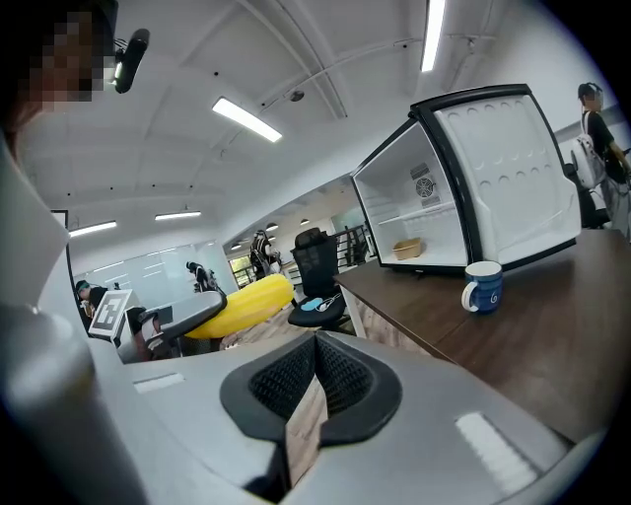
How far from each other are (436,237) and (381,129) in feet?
11.377

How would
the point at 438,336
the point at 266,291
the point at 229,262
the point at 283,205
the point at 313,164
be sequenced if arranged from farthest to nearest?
the point at 229,262 > the point at 283,205 > the point at 313,164 > the point at 438,336 > the point at 266,291

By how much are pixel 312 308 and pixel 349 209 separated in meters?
3.600

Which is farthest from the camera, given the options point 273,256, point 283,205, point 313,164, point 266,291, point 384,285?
point 283,205

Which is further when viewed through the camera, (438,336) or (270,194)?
(270,194)

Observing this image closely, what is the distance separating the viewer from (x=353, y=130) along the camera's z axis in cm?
279.2

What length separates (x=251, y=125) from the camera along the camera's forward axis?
1.656 metres

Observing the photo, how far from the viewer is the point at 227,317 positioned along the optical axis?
0.498 ft

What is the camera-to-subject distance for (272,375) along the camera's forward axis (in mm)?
64

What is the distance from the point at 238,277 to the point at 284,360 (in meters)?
6.018

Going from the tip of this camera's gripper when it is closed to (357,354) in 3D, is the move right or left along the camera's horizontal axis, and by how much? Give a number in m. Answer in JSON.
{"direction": "right", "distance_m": 0.031}

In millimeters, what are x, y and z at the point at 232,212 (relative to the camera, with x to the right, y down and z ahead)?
(-2852, -1409, 4630)

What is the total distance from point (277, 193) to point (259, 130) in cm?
203.0

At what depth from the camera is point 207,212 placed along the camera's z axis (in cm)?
492.7

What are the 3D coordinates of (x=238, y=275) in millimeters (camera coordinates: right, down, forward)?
(-2937, 839, 5263)

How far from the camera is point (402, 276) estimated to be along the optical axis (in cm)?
55.7

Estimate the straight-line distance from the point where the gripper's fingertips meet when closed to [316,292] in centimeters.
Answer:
147.1

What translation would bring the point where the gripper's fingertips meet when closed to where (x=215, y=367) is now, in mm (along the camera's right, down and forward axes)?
(-41, 2, -53)

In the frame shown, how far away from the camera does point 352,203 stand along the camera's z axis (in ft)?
13.687

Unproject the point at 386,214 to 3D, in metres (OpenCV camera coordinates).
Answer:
(0.355, -0.194, 0.685)

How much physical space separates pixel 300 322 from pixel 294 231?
404.8 centimetres

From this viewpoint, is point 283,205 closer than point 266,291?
No

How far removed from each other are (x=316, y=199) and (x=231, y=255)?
3951 millimetres

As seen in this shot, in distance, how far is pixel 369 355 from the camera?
0.072 metres

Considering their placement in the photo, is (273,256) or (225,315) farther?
(273,256)

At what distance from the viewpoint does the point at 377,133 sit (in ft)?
8.670

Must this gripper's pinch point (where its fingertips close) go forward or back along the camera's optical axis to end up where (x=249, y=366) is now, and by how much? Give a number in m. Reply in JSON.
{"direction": "back", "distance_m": 0.047}
